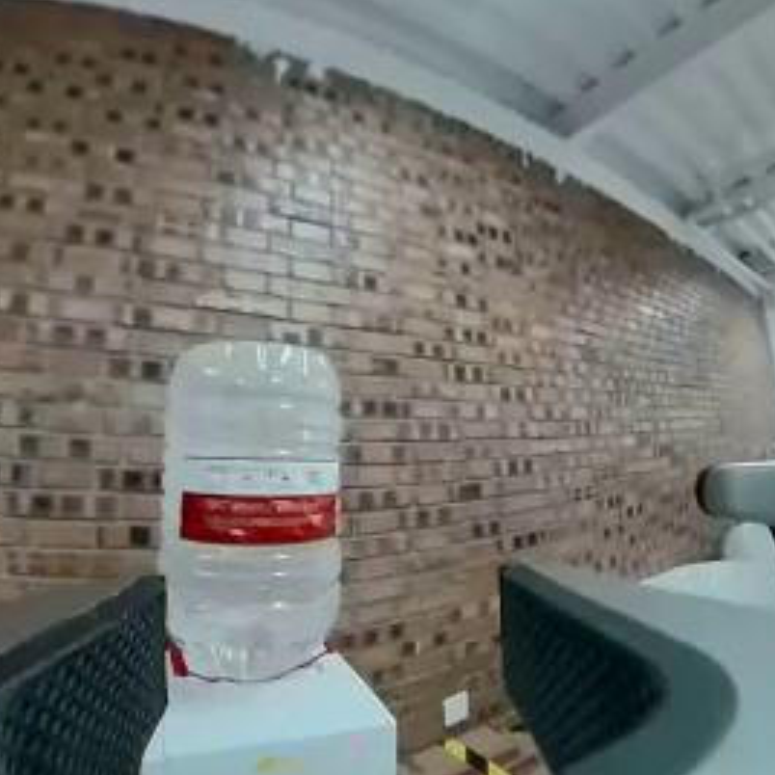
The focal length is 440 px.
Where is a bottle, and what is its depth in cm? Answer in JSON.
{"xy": [250, 562], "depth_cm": 46.1}
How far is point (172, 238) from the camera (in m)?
0.991
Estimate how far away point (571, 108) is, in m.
2.003
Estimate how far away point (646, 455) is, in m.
1.753
